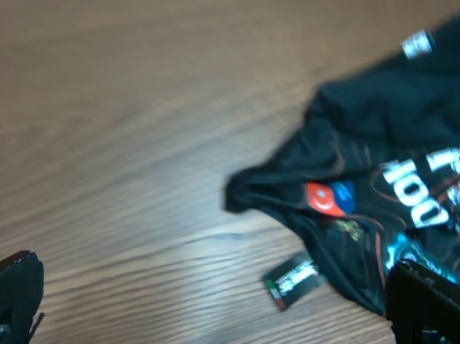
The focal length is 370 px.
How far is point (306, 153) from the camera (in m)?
0.309
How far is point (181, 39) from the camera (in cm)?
35.0
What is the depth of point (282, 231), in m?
0.295
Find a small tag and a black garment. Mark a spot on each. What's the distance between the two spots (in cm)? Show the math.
Small tag: at (294, 278), depth ≈ 28.2 cm
Black garment: at (458, 208), depth ≈ 30.5 cm
Gap in the image plane ≈ 15.2 cm
Depth gap = 30.5 - 28.2 = 2.3 cm
Straight-line distance = sqrt(gap in the image plane^2 + depth gap^2) = sqrt(15.2^2 + 2.3^2) = 15.4 cm
